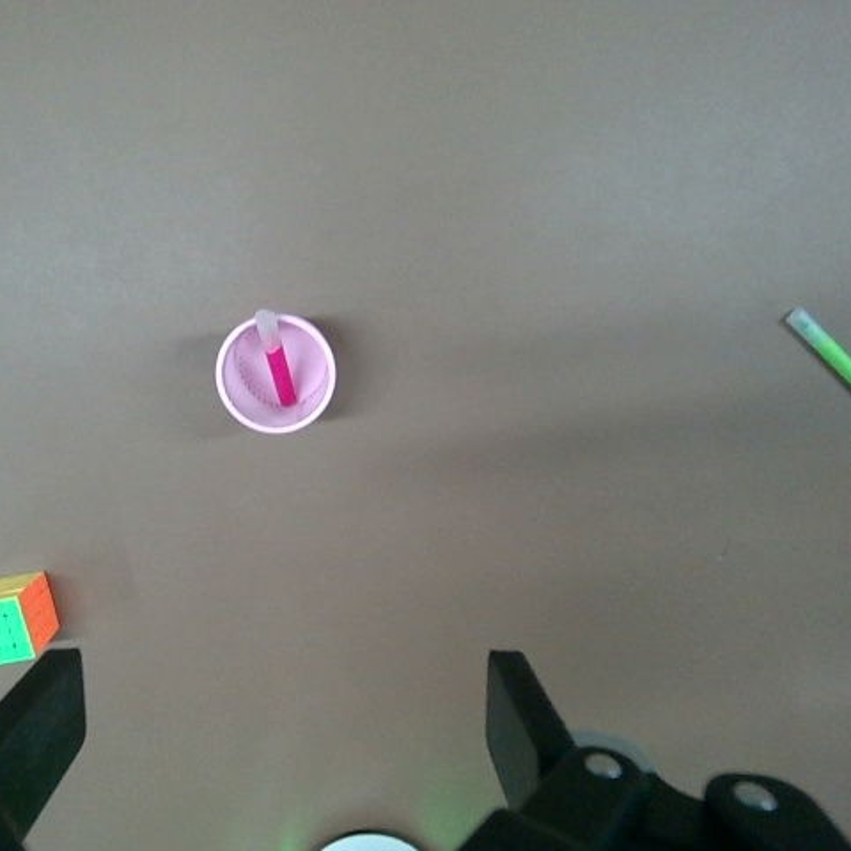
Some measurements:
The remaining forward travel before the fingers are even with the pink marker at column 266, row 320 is 34.5 centimeters.
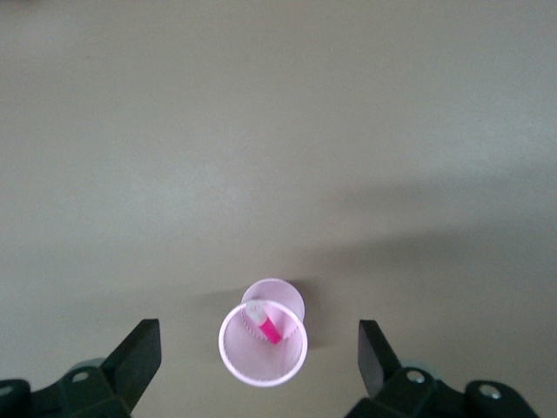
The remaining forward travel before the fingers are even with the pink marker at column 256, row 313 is 16.5 centimeters.
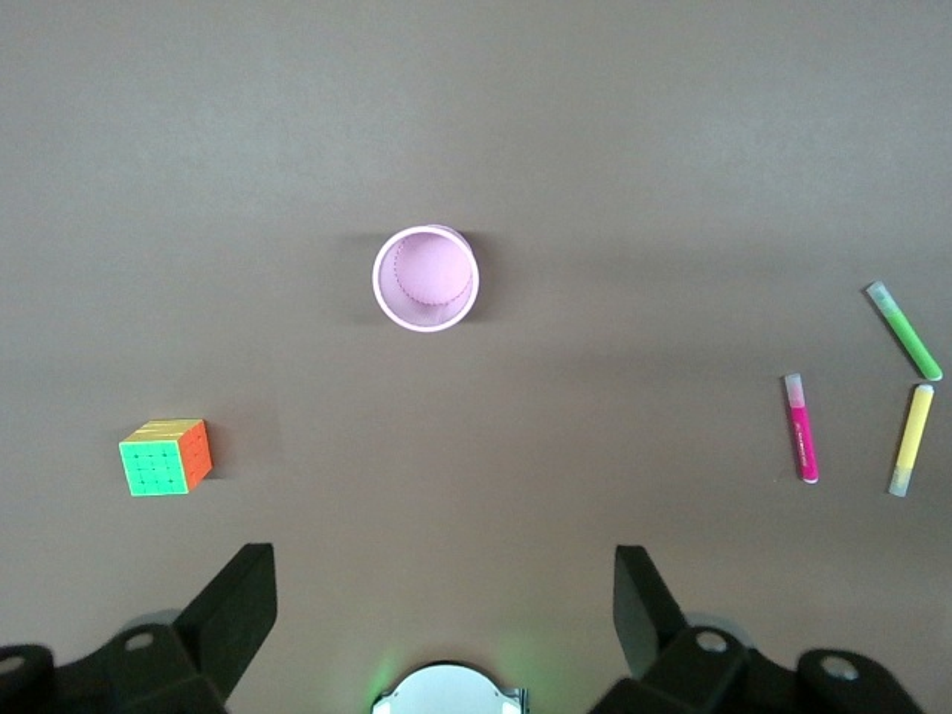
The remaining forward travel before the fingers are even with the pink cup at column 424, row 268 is 42.2 centimeters.
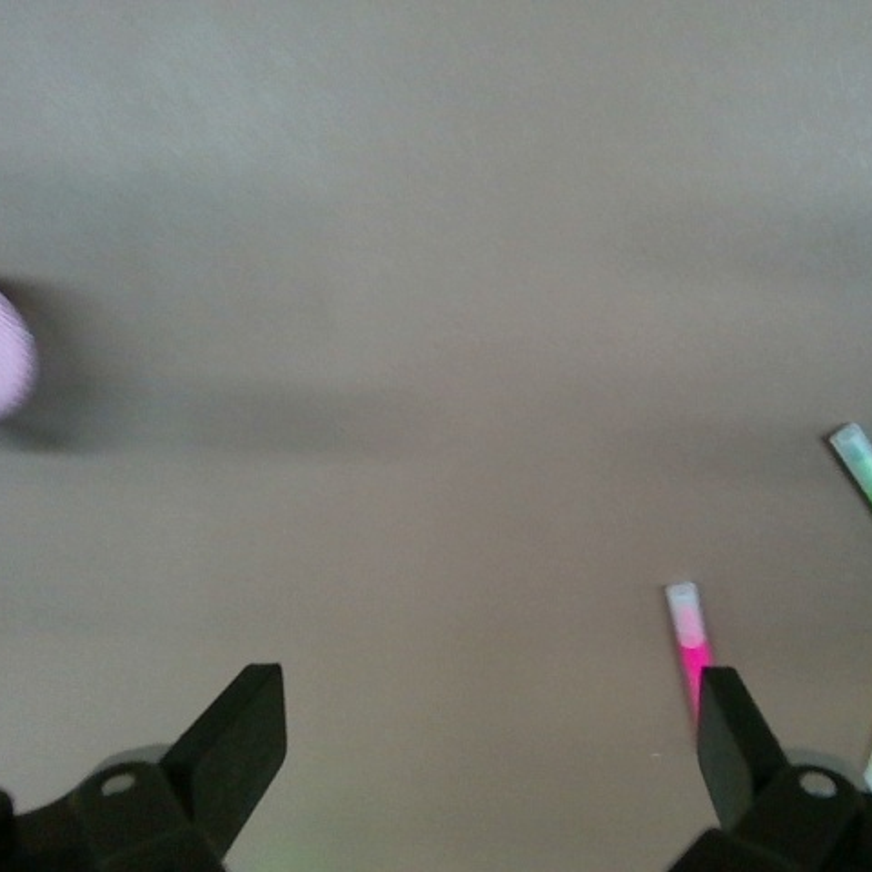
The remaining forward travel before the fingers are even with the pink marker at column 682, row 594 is 22.5 centimeters.
